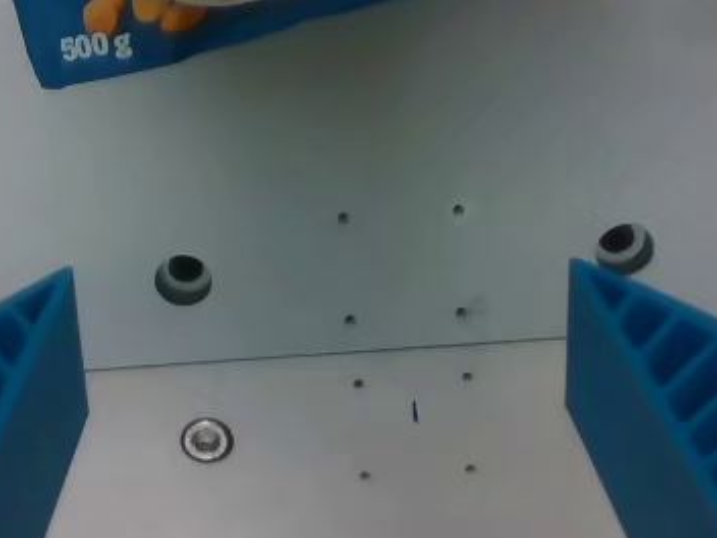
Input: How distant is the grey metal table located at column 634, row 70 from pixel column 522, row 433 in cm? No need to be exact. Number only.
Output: 12
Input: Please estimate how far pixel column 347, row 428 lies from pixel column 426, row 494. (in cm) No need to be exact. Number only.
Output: 4
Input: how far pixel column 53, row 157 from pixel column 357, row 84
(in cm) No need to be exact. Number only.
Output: 9
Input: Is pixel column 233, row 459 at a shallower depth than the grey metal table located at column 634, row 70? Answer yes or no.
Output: no
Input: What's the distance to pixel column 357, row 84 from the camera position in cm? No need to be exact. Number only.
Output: 33
